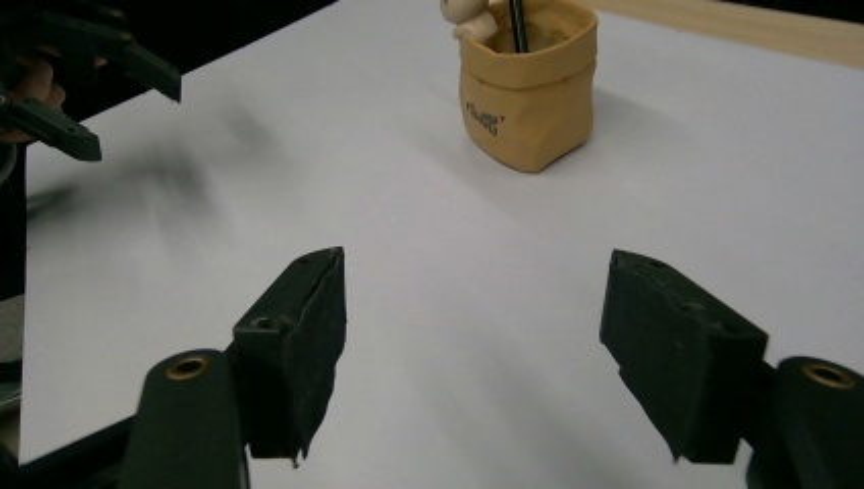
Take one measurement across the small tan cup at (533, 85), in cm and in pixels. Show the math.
Physical span ≈ 7.4 cm
Opposite edges: (461, 82), (592, 88)
Span in pixels = √((592 − 461)² + (88 − 82)²) = 131 px
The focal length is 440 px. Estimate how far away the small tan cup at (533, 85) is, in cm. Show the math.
Distance from the camera = focal length × physical span / span in pixels = 440 × 7.4 / 131 = 24.9 cm
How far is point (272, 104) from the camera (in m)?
0.421
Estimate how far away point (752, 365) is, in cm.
6.6
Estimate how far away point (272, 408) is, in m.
0.069
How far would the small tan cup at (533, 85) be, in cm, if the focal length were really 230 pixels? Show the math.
Distance from the camera = focal length × physical span / span in pixels = 230 × 7.4 / 131 = 13.0 cm
